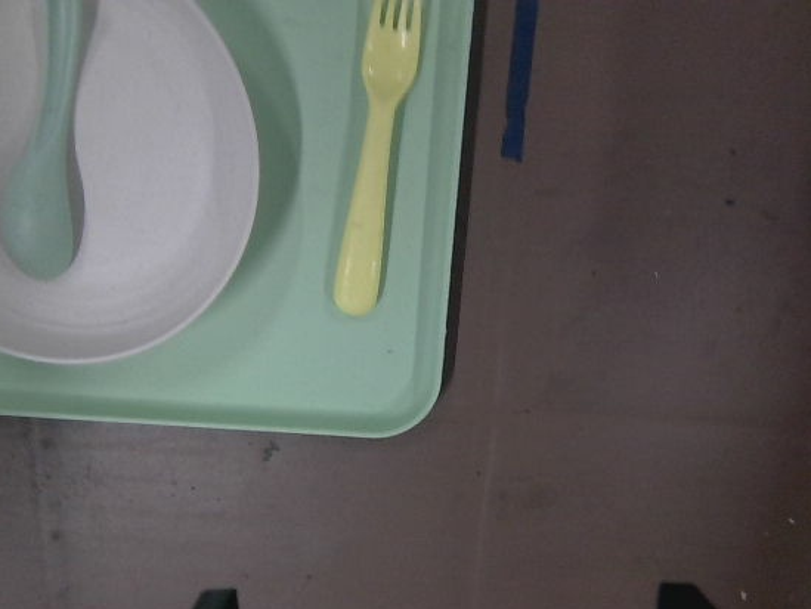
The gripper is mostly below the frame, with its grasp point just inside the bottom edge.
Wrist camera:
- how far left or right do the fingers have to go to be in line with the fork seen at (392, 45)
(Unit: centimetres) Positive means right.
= -1.4
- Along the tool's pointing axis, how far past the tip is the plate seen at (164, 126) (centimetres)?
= 18.2
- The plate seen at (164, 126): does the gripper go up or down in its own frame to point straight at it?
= up
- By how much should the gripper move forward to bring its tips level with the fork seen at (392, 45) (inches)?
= 6.8
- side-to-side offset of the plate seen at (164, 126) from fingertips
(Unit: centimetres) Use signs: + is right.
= -12.3
